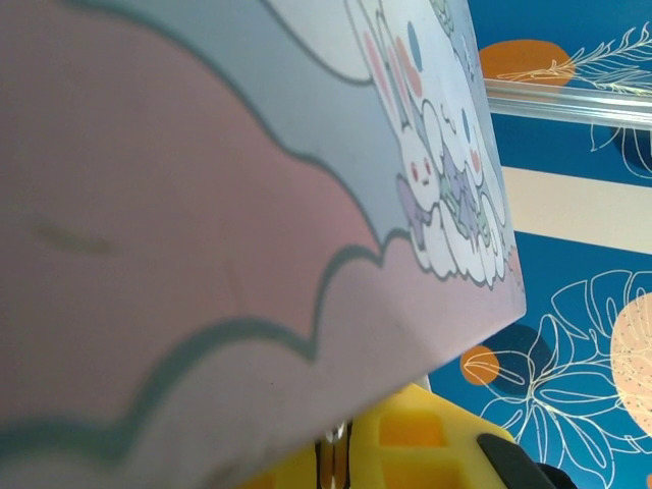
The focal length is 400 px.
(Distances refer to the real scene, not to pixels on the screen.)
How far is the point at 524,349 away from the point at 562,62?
45.1cm

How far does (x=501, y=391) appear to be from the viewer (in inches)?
24.45

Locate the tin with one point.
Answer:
(203, 203)

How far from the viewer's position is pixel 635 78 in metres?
0.614

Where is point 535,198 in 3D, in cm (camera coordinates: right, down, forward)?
(35.3, -7.5, 67.5)

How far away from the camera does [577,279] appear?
25.11 inches

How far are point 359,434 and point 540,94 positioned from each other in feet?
2.529

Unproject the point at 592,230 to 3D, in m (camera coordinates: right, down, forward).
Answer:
(0.435, -0.019, 0.650)

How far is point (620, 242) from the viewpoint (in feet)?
2.097

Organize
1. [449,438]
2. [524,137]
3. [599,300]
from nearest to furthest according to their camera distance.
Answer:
[449,438], [599,300], [524,137]

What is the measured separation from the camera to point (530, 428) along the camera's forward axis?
1.979 feet

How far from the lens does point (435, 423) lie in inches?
2.65

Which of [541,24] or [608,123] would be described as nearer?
[541,24]

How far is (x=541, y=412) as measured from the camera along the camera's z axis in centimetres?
60.5

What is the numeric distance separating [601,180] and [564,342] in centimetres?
27.7

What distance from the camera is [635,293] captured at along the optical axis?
2.033 ft

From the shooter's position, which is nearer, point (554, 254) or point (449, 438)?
point (449, 438)

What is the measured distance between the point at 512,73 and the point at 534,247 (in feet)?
0.951
